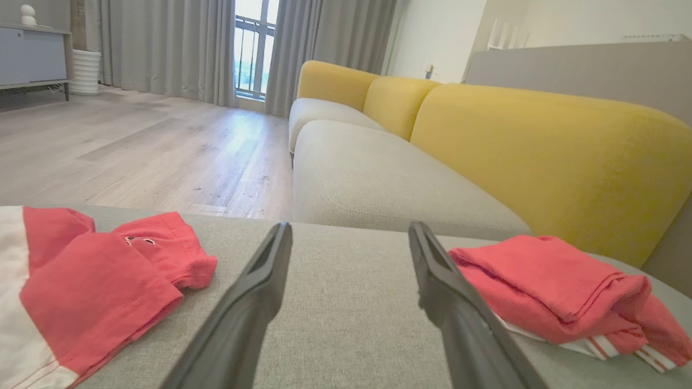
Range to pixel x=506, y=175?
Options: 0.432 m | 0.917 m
0.917 m
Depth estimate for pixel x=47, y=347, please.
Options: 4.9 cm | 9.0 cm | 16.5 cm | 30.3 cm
16.5 cm
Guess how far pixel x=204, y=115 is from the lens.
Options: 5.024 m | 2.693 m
2.693 m
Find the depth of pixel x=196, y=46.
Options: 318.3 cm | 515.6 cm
318.3 cm
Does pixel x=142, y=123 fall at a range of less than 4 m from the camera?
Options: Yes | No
Yes
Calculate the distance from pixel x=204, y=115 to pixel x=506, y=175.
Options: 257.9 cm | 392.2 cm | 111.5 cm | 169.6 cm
257.9 cm
